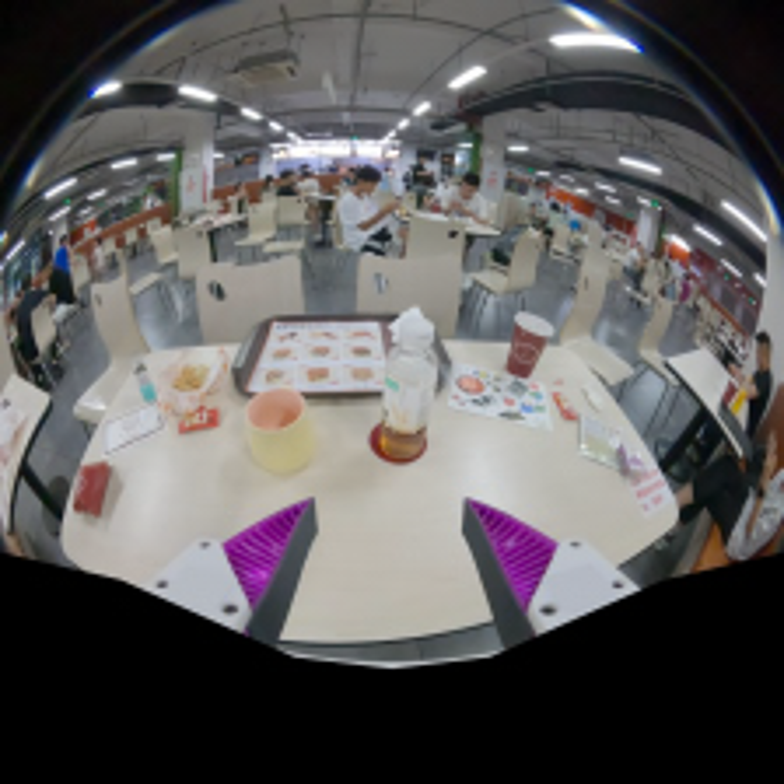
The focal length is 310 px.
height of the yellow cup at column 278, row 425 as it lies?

4 inches

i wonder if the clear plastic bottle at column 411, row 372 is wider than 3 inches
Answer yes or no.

no

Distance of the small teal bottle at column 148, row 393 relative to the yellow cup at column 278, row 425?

13 inches

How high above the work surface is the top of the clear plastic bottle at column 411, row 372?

8 inches

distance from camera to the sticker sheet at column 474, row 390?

23 inches

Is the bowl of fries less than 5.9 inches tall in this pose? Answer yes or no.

yes

